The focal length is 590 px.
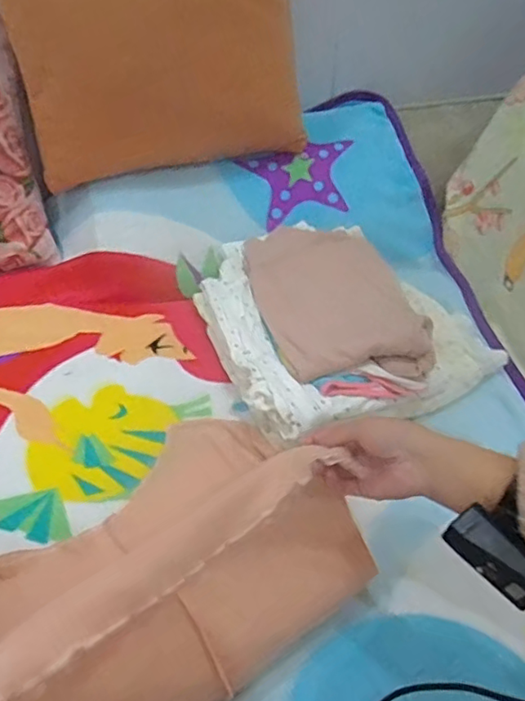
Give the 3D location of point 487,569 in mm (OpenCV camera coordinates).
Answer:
(152, 148, 396)

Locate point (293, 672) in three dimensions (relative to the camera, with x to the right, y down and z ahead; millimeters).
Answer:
(30, 309, 562)

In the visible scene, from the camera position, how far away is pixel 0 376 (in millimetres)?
788

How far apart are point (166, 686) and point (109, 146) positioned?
686 mm

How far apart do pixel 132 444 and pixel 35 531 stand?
142 millimetres

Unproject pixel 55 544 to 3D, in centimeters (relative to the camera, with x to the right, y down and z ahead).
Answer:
(-22.2, 20.9, 63.6)

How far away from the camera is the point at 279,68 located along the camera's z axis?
815mm

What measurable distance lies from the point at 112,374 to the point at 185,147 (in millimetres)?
348

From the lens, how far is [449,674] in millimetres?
563

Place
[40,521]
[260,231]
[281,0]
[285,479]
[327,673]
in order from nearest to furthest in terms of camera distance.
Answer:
[285,479]
[327,673]
[40,521]
[281,0]
[260,231]

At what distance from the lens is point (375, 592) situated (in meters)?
0.617

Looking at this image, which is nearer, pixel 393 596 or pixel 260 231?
pixel 393 596

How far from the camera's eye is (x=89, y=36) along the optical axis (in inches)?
29.41

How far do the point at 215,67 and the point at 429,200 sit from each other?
0.387m

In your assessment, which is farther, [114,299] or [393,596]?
[114,299]

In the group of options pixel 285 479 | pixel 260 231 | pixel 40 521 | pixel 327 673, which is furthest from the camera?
pixel 260 231

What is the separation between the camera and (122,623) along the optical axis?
437 millimetres

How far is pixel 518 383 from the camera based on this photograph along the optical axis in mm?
785

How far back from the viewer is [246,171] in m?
0.904

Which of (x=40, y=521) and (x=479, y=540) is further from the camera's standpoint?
(x=40, y=521)

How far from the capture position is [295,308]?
788mm

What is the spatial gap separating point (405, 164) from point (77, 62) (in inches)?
19.64

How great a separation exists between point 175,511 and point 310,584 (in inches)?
7.15
